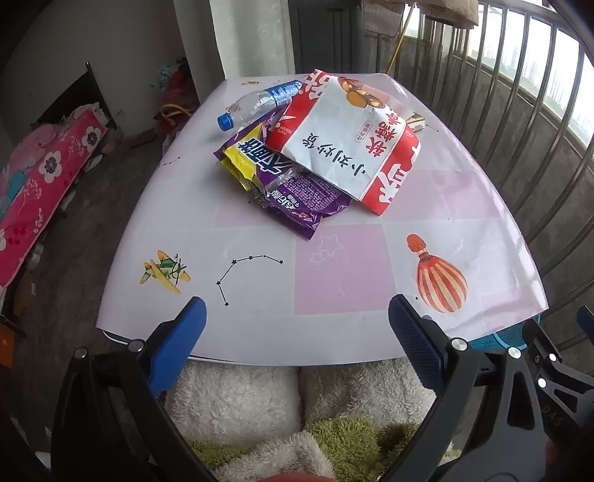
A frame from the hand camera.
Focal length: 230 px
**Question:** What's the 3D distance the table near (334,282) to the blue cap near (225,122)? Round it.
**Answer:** Roughly 12 inches.

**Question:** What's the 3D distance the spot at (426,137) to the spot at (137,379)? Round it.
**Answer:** Roughly 18 inches.

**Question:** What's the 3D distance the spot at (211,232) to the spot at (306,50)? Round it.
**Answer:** Roughly 40 inches.

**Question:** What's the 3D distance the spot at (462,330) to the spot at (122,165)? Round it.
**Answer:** Roughly 80 inches.

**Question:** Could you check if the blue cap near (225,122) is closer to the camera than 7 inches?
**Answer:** nope

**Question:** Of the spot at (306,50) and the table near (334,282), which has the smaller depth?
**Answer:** Pretty sure it's the table near (334,282).

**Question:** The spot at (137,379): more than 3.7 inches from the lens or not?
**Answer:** nope

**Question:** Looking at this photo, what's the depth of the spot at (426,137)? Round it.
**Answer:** Estimated at 13 inches.

